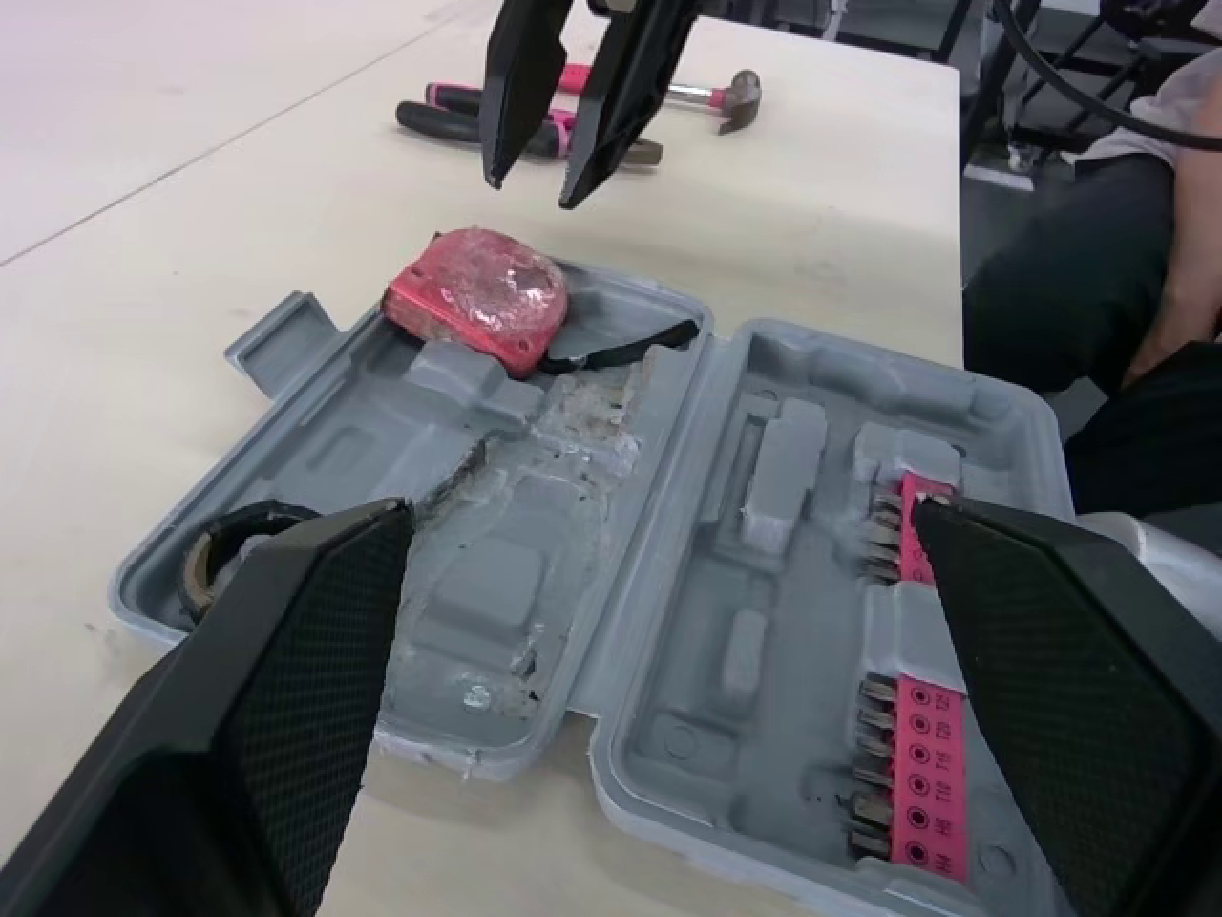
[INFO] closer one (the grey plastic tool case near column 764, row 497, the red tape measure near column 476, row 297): grey plastic tool case
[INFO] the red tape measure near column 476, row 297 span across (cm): 6
